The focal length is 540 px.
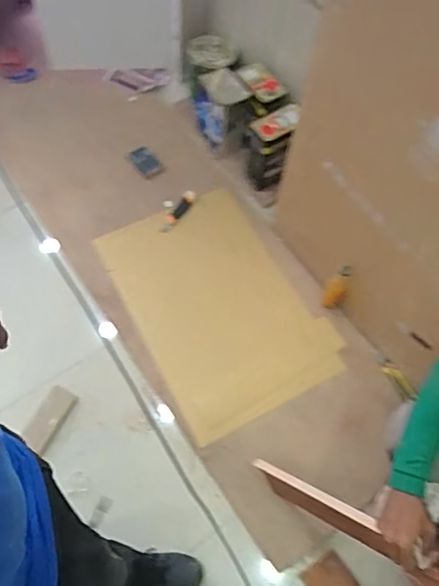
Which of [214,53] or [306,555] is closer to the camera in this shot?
[306,555]

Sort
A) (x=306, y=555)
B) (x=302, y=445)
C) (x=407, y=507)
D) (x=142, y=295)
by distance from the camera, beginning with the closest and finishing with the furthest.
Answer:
(x=407, y=507)
(x=306, y=555)
(x=302, y=445)
(x=142, y=295)

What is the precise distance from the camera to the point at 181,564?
49.47 inches

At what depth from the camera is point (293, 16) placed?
148.3 cm

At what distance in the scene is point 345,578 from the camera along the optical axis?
4.238ft

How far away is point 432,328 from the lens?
1274 mm

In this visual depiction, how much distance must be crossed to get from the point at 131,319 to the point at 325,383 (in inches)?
23.35

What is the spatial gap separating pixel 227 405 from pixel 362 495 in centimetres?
41.9

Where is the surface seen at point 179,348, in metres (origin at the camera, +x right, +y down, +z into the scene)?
(-0.117, 0.161, 1.559)

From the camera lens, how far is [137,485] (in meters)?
1.343

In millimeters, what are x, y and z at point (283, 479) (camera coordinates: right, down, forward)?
(150, 439, 1255)

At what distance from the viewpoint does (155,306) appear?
5.285 ft

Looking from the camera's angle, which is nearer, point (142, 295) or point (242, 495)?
point (242, 495)

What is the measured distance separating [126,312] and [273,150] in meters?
0.655

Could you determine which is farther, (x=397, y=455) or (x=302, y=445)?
(x=302, y=445)

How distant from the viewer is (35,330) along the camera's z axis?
1550mm

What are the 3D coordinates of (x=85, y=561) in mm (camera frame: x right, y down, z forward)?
(-163, 325, 638)

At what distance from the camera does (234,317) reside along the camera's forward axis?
1616 millimetres

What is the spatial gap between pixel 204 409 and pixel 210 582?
0.421 meters

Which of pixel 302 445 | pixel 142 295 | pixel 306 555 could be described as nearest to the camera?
pixel 306 555

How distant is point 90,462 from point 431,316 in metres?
0.914

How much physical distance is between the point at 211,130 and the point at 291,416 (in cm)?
93.1

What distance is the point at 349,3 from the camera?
1272mm
